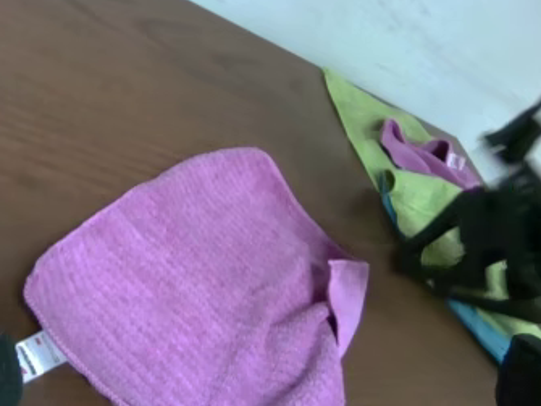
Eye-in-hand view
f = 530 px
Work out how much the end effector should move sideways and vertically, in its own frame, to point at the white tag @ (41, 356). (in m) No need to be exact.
Move 0.12 meters to the left and 0.14 meters down.
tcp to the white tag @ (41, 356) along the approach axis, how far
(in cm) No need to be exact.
About 14 centimeters along the axis.
